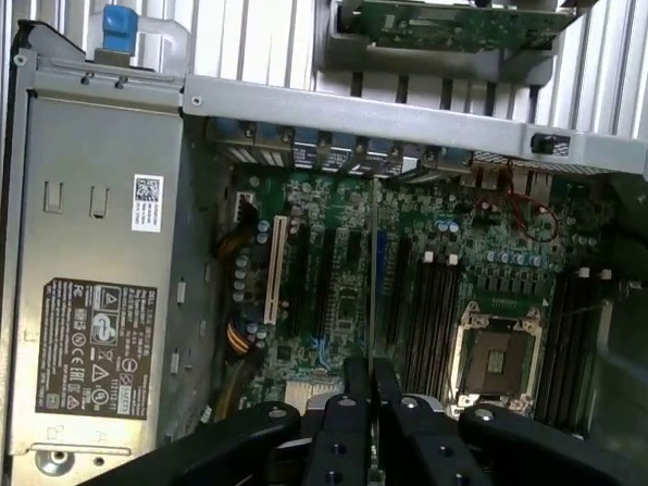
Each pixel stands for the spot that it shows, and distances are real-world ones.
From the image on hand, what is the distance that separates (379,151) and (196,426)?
23.4 centimetres

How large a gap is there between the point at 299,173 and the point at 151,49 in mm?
156

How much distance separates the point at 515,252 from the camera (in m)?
0.363

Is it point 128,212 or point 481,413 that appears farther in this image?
point 128,212

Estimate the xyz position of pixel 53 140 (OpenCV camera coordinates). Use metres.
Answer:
(-0.120, -0.045, 0.191)

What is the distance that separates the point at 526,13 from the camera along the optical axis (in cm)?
28.6

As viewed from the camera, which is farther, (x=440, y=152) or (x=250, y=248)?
(x=250, y=248)

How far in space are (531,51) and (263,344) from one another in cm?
31.8

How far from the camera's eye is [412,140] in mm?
200

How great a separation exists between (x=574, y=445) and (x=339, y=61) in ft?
1.088

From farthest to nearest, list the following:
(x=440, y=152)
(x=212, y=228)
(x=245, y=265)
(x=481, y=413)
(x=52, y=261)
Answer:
(x=245, y=265), (x=212, y=228), (x=440, y=152), (x=52, y=261), (x=481, y=413)

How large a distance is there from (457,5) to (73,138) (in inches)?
9.77

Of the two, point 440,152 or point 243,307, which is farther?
point 243,307

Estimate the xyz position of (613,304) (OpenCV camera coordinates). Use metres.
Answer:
(0.255, 0.055, 0.367)

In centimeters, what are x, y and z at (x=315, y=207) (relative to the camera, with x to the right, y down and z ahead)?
(-0.6, -2.9, 35.0)

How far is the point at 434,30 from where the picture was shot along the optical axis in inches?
12.50

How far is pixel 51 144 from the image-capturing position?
19.1cm

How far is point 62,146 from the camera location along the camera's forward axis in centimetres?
19.2

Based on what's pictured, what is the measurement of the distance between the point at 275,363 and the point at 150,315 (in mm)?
175

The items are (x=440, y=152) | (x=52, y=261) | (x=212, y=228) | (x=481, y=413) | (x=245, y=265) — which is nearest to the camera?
(x=481, y=413)

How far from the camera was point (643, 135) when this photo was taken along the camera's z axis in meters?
0.386

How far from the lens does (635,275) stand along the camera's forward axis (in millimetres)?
342

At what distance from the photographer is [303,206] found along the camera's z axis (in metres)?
0.350
